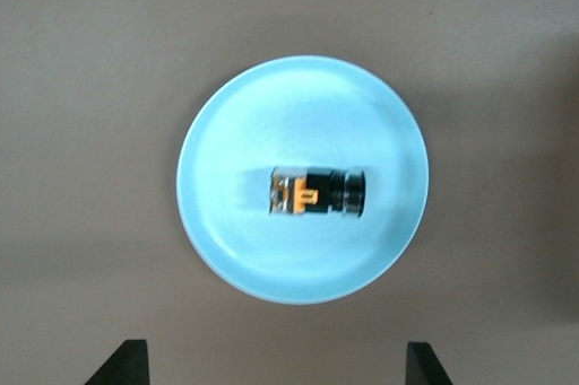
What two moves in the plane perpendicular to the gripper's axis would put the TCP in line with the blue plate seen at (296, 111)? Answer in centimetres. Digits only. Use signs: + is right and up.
[0.4, 11.3]

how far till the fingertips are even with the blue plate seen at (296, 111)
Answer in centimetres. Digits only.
17.0

